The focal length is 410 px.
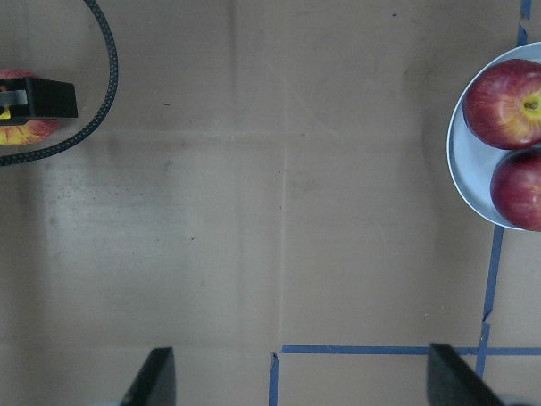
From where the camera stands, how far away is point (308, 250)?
1.459 ft

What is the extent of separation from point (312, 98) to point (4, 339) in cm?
43.3

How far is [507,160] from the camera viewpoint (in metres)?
0.399

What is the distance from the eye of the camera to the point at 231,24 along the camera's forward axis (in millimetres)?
399

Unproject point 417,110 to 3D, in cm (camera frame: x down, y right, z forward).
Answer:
(-9.4, 14.8, 41.5)

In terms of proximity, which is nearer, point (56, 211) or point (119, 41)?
point (119, 41)

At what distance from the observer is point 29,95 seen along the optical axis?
28.7 cm

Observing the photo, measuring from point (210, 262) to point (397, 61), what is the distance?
0.283m

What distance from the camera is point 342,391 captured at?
0.479 m

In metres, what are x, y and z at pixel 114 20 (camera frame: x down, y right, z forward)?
(-0.176, -0.150, 0.398)

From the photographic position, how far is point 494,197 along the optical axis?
40.3cm

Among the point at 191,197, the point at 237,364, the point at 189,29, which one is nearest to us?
the point at 189,29

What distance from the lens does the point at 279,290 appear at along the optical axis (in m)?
0.454

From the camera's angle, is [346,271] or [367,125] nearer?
[367,125]

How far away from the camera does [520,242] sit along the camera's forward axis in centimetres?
44.4

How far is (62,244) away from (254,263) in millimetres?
208

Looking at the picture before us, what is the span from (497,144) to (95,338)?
461 mm

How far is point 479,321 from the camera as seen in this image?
0.462m

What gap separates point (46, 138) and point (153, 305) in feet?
0.681

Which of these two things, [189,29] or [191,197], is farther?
[191,197]

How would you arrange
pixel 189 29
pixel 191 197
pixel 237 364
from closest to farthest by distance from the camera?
pixel 189 29 < pixel 191 197 < pixel 237 364

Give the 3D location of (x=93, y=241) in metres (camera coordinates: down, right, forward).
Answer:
(0.041, -0.190, 0.442)

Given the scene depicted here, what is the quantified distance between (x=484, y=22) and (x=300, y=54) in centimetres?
18.1
